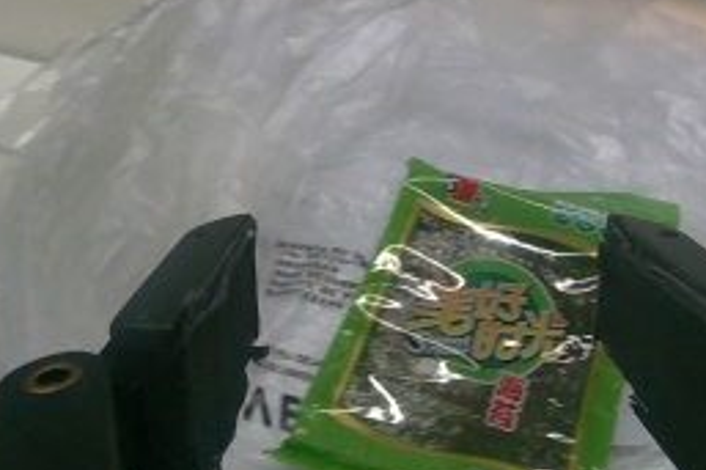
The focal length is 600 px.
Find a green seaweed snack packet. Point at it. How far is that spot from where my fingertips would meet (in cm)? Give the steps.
Where the fingertips would meet: at (425, 256), depth ≈ 11.2 cm
Green seaweed snack packet: at (457, 419), depth ≈ 20.5 cm
Forward = object depth - fingertip depth = 20.5 - 11.2 = 9.3 cm
Right of the fingertips ≈ 1.8 cm
Down from the fingertips ≈ 6.1 cm
Total distance = √(forward² + right² + down²) = √(9.3² + 1.8² + 6.1²) = 11.3 cm
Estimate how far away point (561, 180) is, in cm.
26.9
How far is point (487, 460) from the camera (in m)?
0.195
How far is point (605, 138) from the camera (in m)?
0.266
